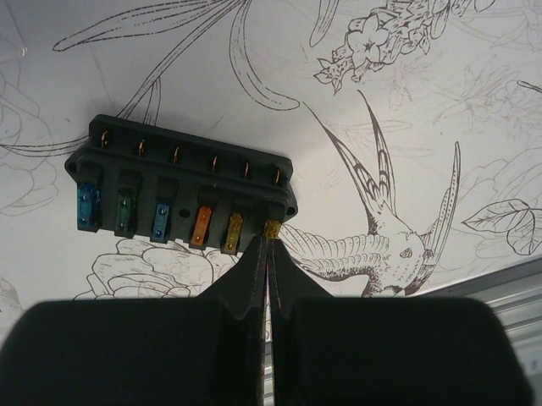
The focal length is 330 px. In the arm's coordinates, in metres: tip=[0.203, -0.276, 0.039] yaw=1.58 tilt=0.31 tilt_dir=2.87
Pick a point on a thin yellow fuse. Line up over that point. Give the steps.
Thin yellow fuse: pixel (235, 219)
Going straight down, the gripper lands at: (256, 232)
Error right in the image ≈ -0.009 m
Error up in the image ≈ 0.010 m
Image right, in the arm's axes = (cos(yaw), sin(yaw)) = (cos(1.58), sin(1.58)) = (-0.009, 1.000)
Image up, in the arm's axes = (-sin(yaw), cos(yaw)) = (-1.000, -0.009)
Move = error right × image right + error up × image up = -0.009 × (-0.009, 1.000) + 0.010 × (-1.000, -0.009) = (-0.010, -0.009) m
Target = tip + move = (0.203, -0.276) + (-0.010, -0.009) = (0.193, -0.285) m
Distance to move = √((-0.010)² + (-0.009)²) = 0.013 m
Lined up before moving (within 0.02 m)? 0.013 < 0.02, so yes
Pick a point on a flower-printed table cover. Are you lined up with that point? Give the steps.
Flower-printed table cover: pixel (401, 106)
Going straight down, the gripper lands at: (256, 232)
Error right in the image ≈ 0.072 m
Error up in the image ≈ 0.049 m
Image right, in the arm's axes = (cos(yaw), sin(yaw)) = (cos(1.58), sin(1.58)) = (-0.009, 1.000)
Image up, in the arm's axes = (-sin(yaw), cos(yaw)) = (-1.000, -0.009)
Move = error right × image right + error up × image up = 0.072 × (-0.009, 1.000) + 0.049 × (-1.000, -0.009) = (-0.050, 0.072) m
Target = tip + move = (0.203, -0.276) + (-0.050, 0.072) = (0.153, -0.204) m
Distance to move = √((-0.050)² + 0.072²) = 0.088 m
Lined up (within 0.02 m)? 0.088 ≥ 0.02, so no
